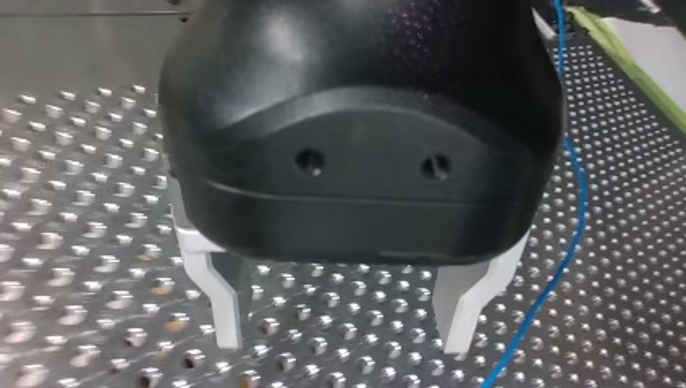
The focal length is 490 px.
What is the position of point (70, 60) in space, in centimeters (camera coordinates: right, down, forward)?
(-16.8, -9.0, 29.7)

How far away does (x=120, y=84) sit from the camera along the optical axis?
0.988ft

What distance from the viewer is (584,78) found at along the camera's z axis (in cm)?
47.2

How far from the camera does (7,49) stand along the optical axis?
0.937 ft

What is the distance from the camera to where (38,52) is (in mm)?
292

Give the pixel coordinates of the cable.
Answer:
(578, 238)

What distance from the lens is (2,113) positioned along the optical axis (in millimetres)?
267

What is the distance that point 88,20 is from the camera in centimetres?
31.4

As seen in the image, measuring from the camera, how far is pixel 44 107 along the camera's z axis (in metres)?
0.28

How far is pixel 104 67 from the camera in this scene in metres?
0.30

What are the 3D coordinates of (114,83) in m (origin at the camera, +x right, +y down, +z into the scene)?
(-0.143, -0.077, 0.300)
